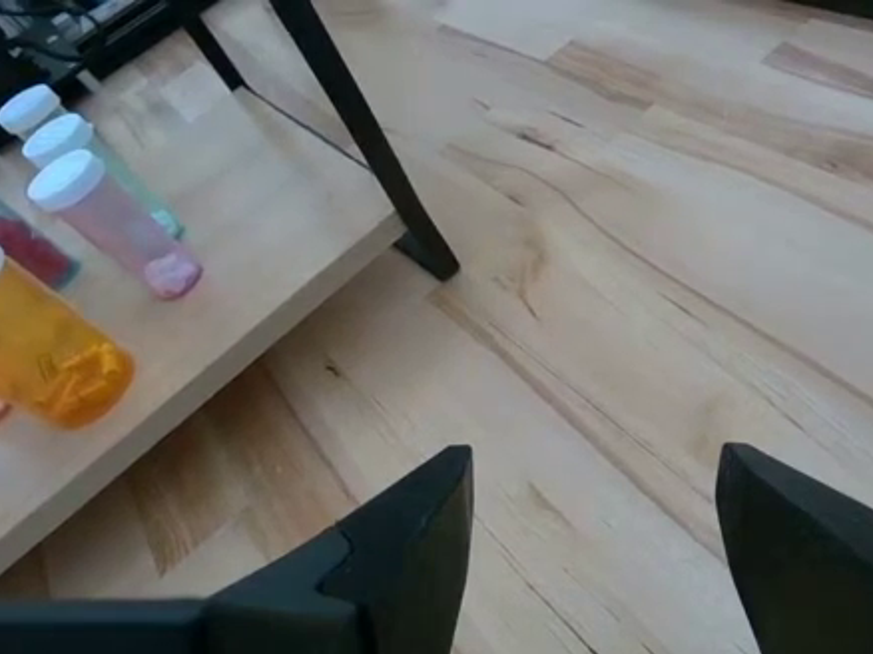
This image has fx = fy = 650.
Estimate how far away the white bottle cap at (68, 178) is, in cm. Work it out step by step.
Real size ~ 2.6 cm
Edges: (40, 207), (92, 155)
Apparent size = sqrt((92 - 40)**2 + (207 - 155)**2) = 74 px
Depth = focal length * real size / apparent size = 650 * 2.6 / 74 = 22.8 cm
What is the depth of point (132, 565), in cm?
25.9
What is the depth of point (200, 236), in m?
0.30
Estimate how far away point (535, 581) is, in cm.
20.6
